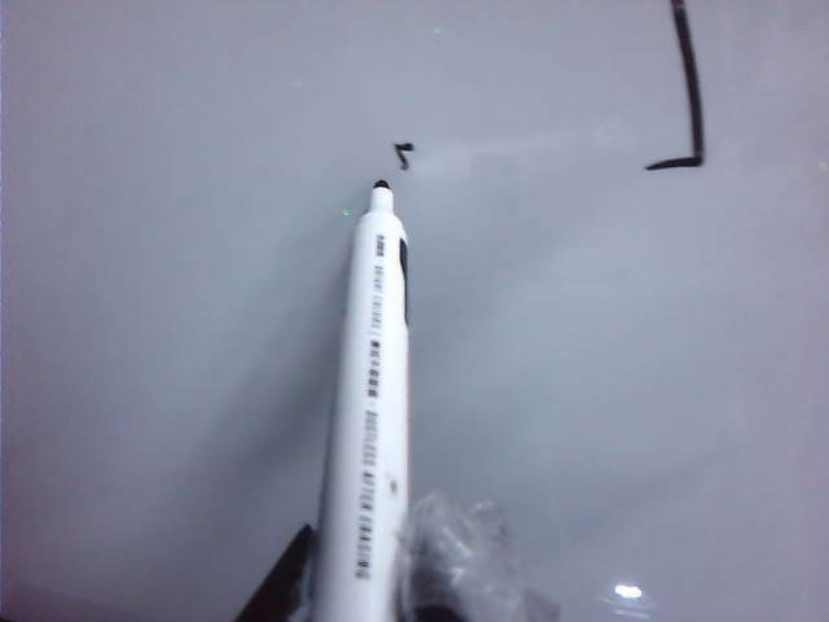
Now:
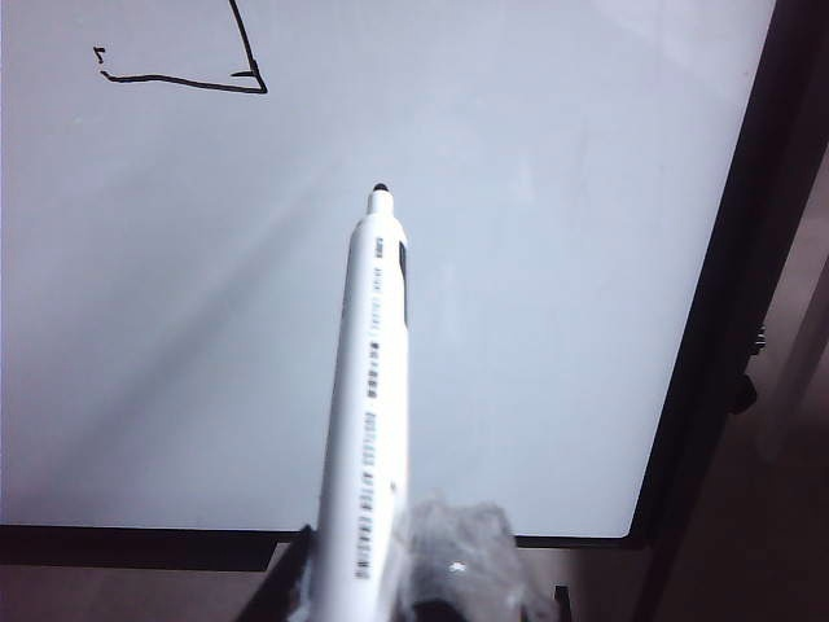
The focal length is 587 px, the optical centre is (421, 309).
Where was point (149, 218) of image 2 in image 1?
[452, 389]
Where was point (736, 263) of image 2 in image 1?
out of view
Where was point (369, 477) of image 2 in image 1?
moved
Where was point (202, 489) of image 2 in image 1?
out of view
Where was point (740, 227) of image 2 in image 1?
out of view
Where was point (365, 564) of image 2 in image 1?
moved
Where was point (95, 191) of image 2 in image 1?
hidden
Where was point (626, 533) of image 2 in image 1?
out of view
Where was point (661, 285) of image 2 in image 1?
out of view
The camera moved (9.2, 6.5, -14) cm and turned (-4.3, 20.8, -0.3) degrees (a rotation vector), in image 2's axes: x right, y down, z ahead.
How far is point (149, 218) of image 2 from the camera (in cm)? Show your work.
Match in image 1: (452, 389)
Lens distortion: small
Without the rotation = (452, 389) rotated by (4.3, -20.8, 0.3) degrees = (233, 346)
Parallax in y = 346 - 218 = 128 px
Pixels from centre = 346 - 309 = 37 px
Depth = (focal length × move down - pixels from centre × move ahead) / parallax = (587 × 6.5 - 37 × (-14)) / 128 = (3815.5 - (-518)) / 128 = 4333.5 / 128 = 33.9 cm
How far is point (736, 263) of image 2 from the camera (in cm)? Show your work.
Match in image 1: out of view, so can't triangulate
Depth by eye ≈ 33.6 cm
